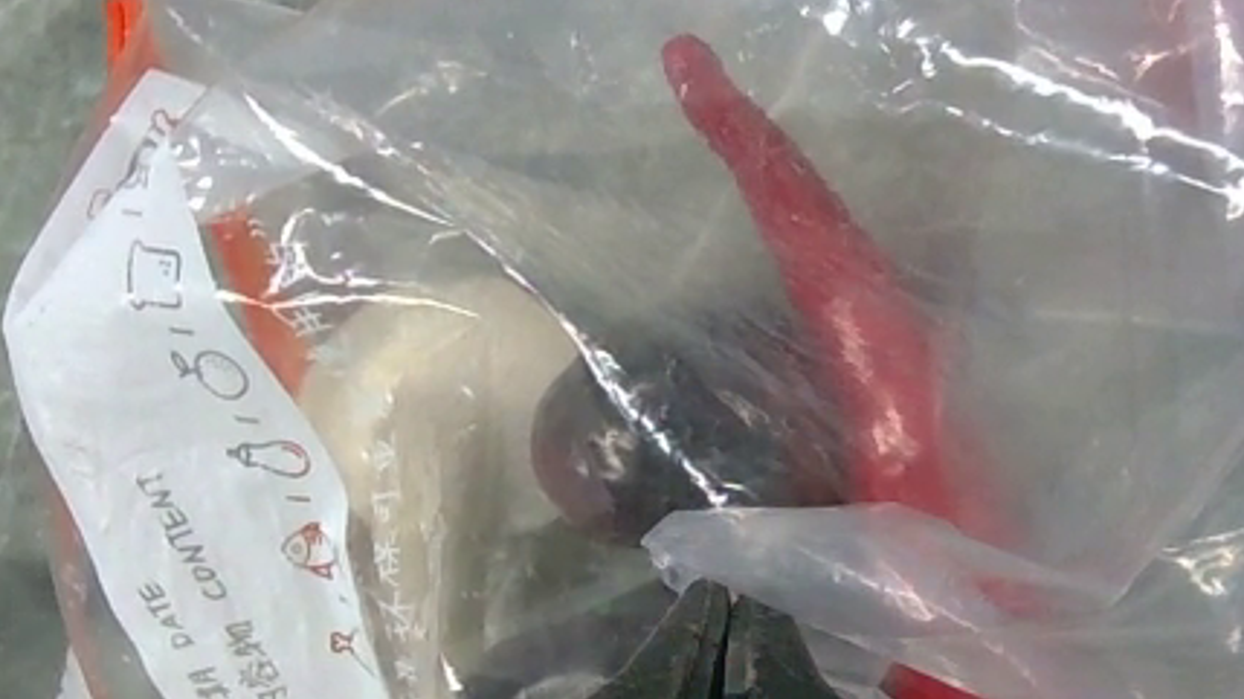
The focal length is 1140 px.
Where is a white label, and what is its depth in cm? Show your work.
Location: (198, 485)
Edges: (56, 478), (285, 394)
Size in the image = √((285 - 56)² + (478 - 394)²) = 244 px
Physical size ≈ 3.9 cm
Depth = focal length · physical size / size in the image = 1140 · 3.9 / 244 = 18.2 cm
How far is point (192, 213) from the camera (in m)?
0.18
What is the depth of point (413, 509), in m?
0.19
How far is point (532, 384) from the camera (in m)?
0.20
